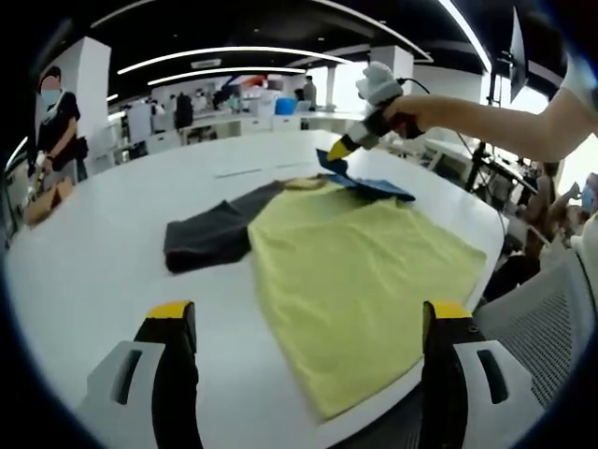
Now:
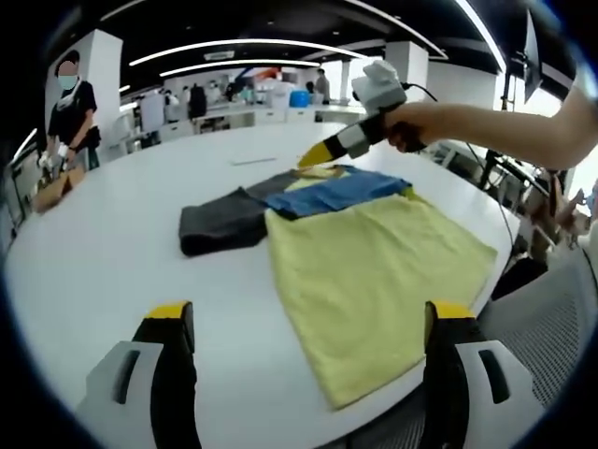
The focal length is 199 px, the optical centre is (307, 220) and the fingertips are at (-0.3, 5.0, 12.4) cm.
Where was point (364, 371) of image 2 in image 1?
[351, 383]
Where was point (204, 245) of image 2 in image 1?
[188, 261]
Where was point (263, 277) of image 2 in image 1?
[247, 293]
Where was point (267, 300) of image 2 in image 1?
[251, 316]
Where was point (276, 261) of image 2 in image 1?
[259, 276]
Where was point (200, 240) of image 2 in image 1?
[185, 256]
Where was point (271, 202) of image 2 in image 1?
[255, 215]
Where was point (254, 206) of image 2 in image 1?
[238, 220]
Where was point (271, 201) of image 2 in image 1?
[255, 214]
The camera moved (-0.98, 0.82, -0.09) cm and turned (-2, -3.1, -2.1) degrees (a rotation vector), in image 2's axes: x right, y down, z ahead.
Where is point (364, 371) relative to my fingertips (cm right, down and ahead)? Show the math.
Match in image 1: (351, 383)
Lens distortion: too large to triangulate
Estimated depth ≈ 13.2 cm
Right of the camera ≈ 5.0 cm
Down from the camera ≈ 13.3 cm
Offset = (right, down, depth) − fingertips = (5.0, 13.3, 13.2) − (-0.3, 5.0, 12.4) = (5.3, 8.3, 0.8) cm
Would the fingertips close on that exact spot? no
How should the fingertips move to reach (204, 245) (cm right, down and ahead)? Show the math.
Match in image 1: (188, 261)
Lens distortion: too large to triangulate
Estimated depth ≈ 24.2 cm
Right of the camera ≈ -14.0 cm
Down from the camera ≈ 3.4 cm
Offset = (right, down, depth) − fingertips = (-14.0, 3.4, 24.2) − (-0.3, 5.0, 12.4) = (-13.7, -1.6, 11.8) cm
Would the fingertips close on that exact spot? no
